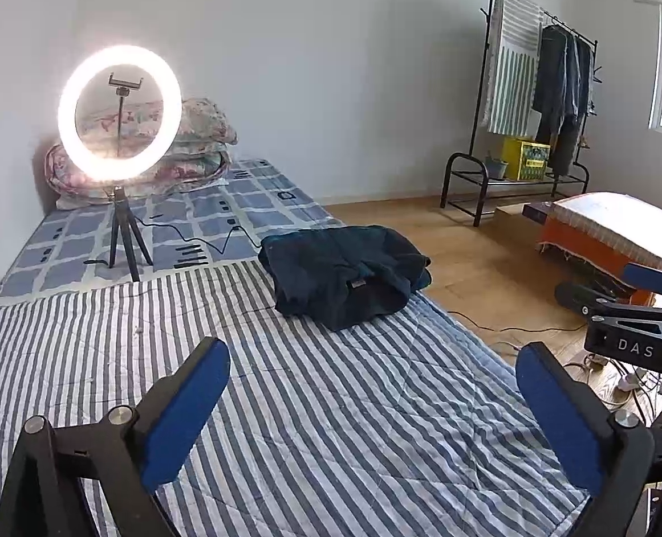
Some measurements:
Prompt: Who's closer to the camera, pixel [473, 381] or pixel [431, 23]?
Response: pixel [473, 381]

Prompt: how far away is pixel [407, 394] from the camera in this shot
Response: 46 cm

Prompt: Find the depth of pixel [352, 197].
Response: 225 cm

Prompt: dist pixel [81, 290] to pixel [407, 394]?
Response: 70 cm

Prompt: How far is pixel [506, 62] from pixel [431, 23]?
Response: 57 cm

Prompt: How long would a straight line from pixel [473, 381] to pixel [348, 155] be?
Response: 185 cm

Prompt: Measured from the camera, is pixel [81, 290] farther than pixel [348, 155]? Yes or no?
Response: no

Prompt: What's the distance from my viewpoint to pixel [506, 62]?
Response: 175 cm

